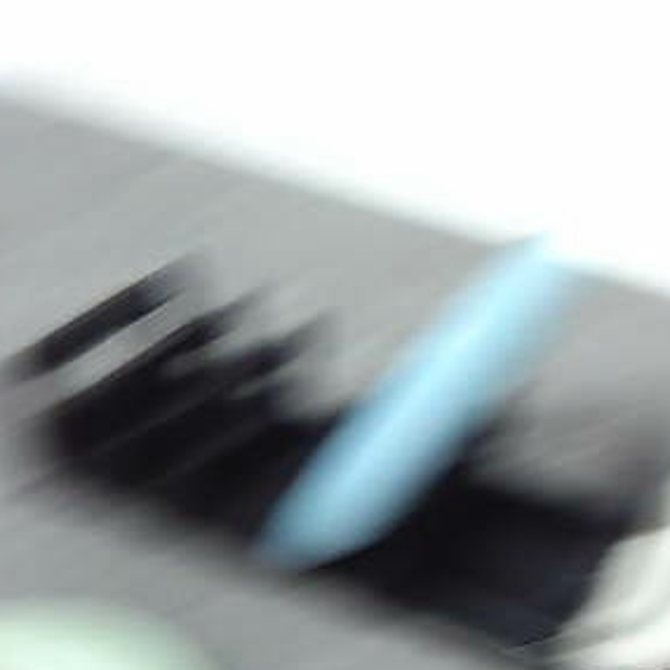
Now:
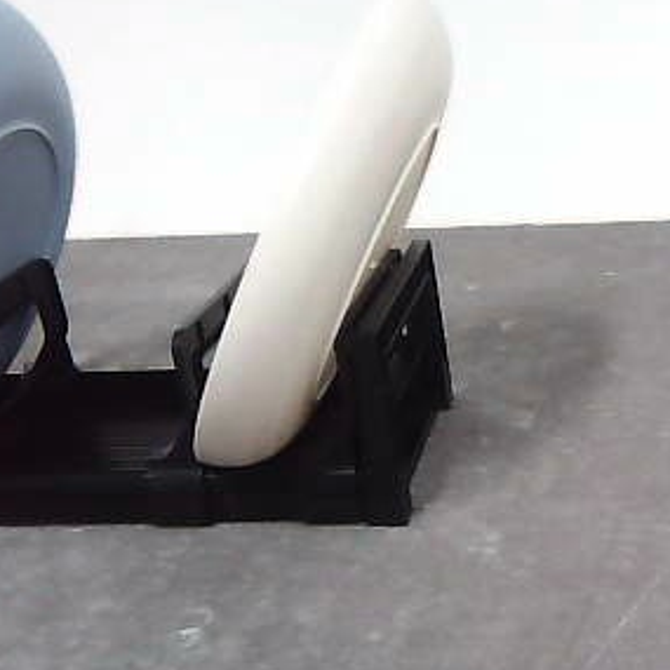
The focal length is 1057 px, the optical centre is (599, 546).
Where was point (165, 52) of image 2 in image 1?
[625, 109]
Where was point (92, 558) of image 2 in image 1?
out of view
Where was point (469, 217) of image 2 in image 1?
out of view
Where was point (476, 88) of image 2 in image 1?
out of view
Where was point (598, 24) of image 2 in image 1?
out of view
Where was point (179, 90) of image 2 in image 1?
[625, 143]
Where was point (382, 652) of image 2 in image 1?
out of view
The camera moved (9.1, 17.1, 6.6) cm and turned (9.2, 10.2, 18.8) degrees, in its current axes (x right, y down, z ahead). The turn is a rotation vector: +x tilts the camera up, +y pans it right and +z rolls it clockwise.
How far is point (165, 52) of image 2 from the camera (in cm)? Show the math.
Same point in image 1: (625, 109)
Lens distortion: small
Corrected for the turn = (625, 109) rotated by (-9.2, -10.2, -18.8) degrees = (330, 332)
Disparity in y = 332 - 52 = 280 px
Pixels from centre = 332 - 546 = -214 px
Depth = (focal length * move down - pixels from centre * move ahead) / disparity = (1057 * 17.1 - (-214) * 6.6) / 280 = (18074.7 - (-1412.4)) / 280 = 19487.1 / 280 = 69.6 cm
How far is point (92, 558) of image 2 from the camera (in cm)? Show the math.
Same point in image 1: out of view, so can't triangulate
Depth by eye: about 40.4 cm
